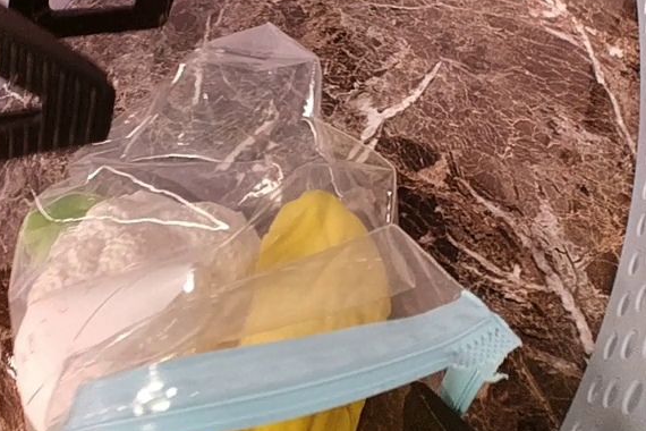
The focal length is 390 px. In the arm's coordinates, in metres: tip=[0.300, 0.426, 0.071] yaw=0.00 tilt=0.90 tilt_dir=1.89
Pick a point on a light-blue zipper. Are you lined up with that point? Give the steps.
Light-blue zipper: pixel (272, 383)
Where the gripper would land if it went straight down: (286, 405)
Offset right in the picture ≈ 0.013 m (as if seen from straight overhead; perspective puts the point's pixel left of the landing spot)
Offset up in the picture ≈ 0.008 m
Picture right, in the arm's axes = (cos(yaw), sin(yaw)) = (cos(0.00), sin(0.00)) = (1.000, 0.000)
Picture up, in the arm's axes = (-sin(yaw), cos(yaw)) = (0.000, 1.000)
Move = offset right × picture right + offset up × picture up = 0.013 × (1.000, 0.000) + 0.008 × (0.000, 1.000) = (0.013, 0.008) m
Target = tip + move = (0.300, 0.426) + (0.013, 0.008) = (0.313, 0.434) m
Length of the move = √(0.013² + 0.008²) = 0.015 m
Lined up (within 0.02 m)? 0.015 < 0.02, so yes
